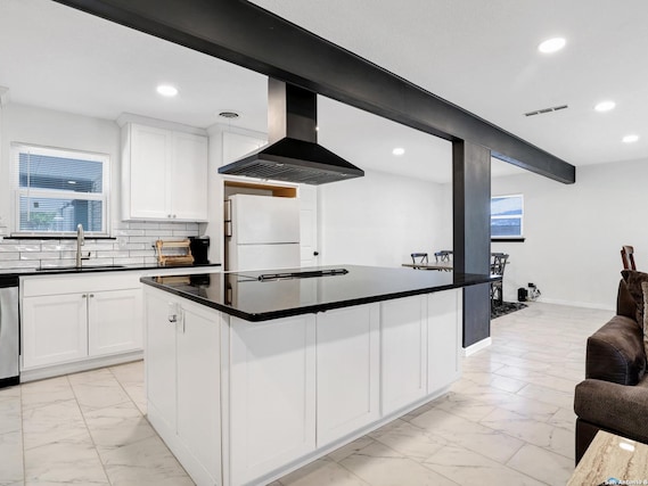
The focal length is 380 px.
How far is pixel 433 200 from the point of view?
8.57 meters

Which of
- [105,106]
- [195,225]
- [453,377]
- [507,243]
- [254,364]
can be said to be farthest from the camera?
[507,243]

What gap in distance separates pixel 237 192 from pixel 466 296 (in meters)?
3.01

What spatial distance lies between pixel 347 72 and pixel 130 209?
2671 millimetres

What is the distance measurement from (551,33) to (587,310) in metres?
5.36

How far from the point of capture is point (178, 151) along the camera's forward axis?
14.0 feet

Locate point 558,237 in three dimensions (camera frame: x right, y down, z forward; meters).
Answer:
(4.21, -0.10, 6.75)

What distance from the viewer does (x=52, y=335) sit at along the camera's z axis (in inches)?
132

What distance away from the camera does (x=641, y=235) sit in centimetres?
588

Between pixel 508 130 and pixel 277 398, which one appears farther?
pixel 508 130

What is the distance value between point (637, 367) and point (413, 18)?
2170 mm

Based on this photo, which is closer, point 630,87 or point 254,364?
point 254,364

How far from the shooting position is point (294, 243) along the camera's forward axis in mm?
4570

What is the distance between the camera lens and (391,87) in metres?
2.87

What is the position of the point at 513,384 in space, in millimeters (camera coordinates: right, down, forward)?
(1529, 1141, 3050)

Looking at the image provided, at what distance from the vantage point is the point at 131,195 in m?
3.96

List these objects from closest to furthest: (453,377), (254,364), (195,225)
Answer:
(254,364)
(453,377)
(195,225)

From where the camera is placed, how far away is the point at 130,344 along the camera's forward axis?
3727 millimetres

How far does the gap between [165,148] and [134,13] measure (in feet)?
8.68

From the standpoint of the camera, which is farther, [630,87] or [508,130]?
[508,130]

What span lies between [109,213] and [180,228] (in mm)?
727

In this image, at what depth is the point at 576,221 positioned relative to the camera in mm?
6526

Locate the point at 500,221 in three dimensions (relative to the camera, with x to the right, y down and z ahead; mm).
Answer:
(3583, -437, 7664)
